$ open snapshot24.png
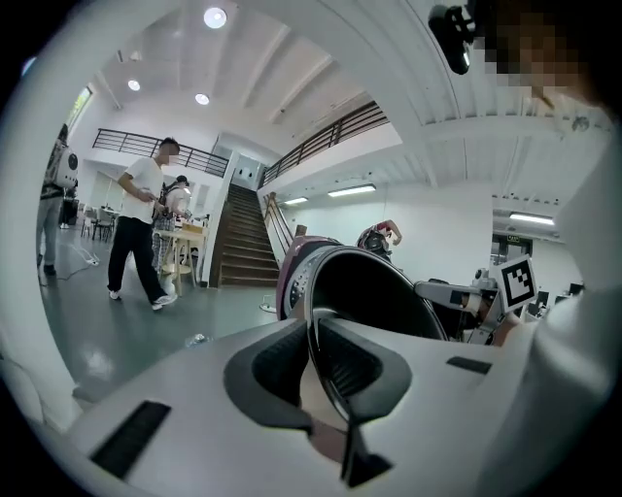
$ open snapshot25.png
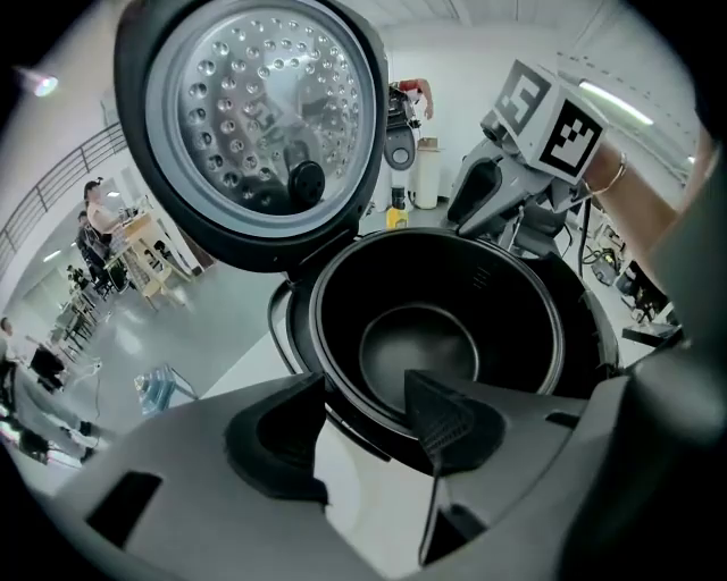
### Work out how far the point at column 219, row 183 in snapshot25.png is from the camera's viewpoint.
approx. 0.1 m

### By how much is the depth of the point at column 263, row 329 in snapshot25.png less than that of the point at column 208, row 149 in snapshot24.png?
3.3 m

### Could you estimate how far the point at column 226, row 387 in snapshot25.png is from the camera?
approx. 0.3 m

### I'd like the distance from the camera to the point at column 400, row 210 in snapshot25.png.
approx. 0.4 m

